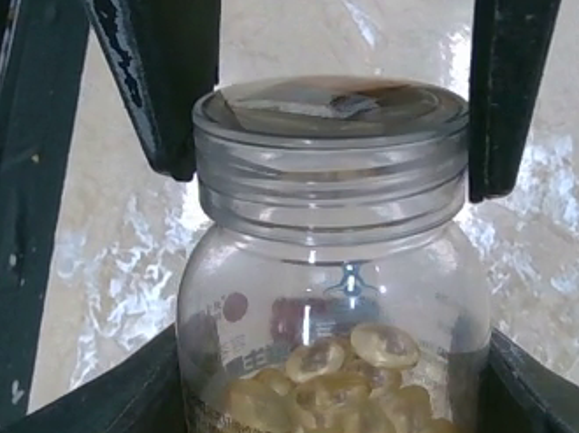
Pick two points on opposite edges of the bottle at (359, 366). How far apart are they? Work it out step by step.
True size ≈ 4.7 cm
Edges: (181, 366), (483, 366)
Size in the image = 483 - 181 = 302 px
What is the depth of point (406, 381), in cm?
9.8
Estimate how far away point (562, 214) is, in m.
0.283
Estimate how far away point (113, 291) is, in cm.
27.5
